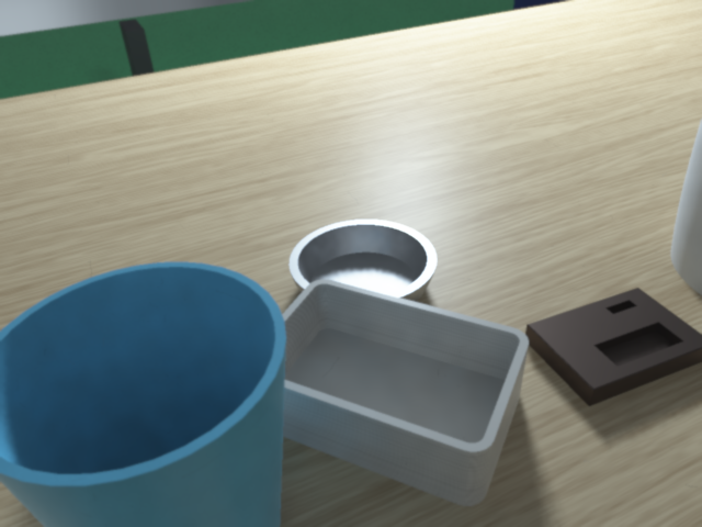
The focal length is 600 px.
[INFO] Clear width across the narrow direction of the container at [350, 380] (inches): 2.6
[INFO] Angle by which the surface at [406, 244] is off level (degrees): 72
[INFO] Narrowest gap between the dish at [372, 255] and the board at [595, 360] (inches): 2.2
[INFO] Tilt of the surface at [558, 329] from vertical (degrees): 90
